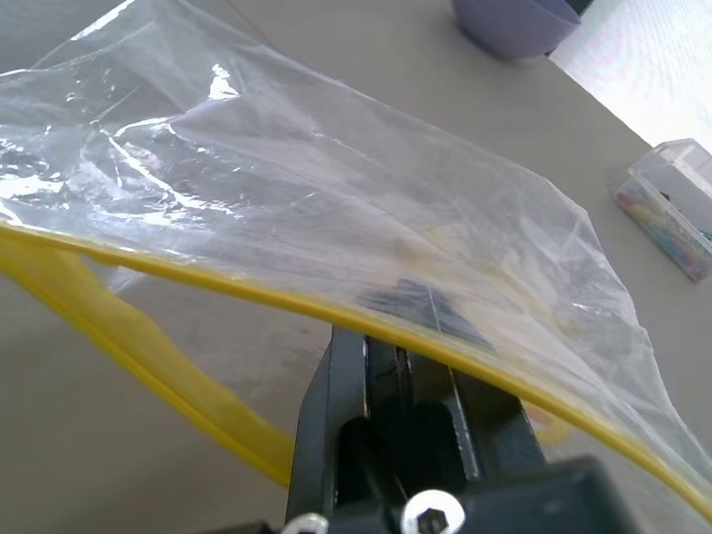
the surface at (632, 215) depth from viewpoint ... 37.1 cm
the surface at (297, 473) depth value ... 6.3 cm
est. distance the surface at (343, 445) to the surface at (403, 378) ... 1.4 cm
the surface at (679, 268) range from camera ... 35.7 cm
